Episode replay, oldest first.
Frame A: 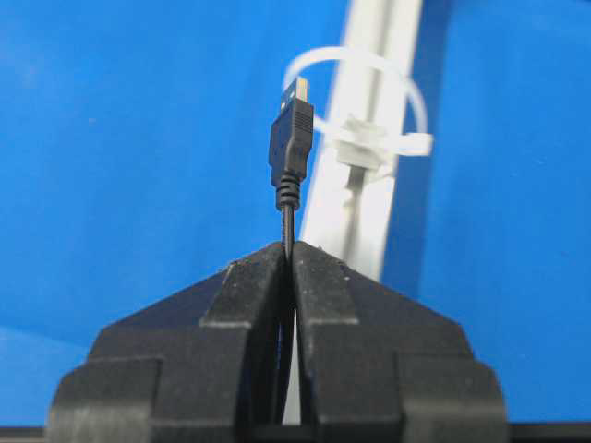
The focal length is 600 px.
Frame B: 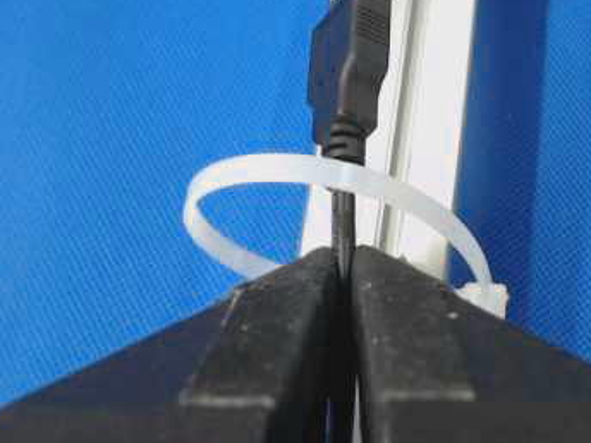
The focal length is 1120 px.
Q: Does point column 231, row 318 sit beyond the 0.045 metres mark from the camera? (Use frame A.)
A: Yes
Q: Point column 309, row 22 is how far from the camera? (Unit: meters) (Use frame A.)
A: Around 0.296 metres
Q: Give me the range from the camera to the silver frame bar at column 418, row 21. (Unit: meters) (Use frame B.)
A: Around 0.243 metres
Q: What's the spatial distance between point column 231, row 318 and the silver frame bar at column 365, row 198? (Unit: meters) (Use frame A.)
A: Around 0.142 metres
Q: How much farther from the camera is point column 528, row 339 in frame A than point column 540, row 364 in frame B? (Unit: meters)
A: 0.137 metres
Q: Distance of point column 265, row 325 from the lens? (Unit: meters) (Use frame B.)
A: Around 0.114 metres
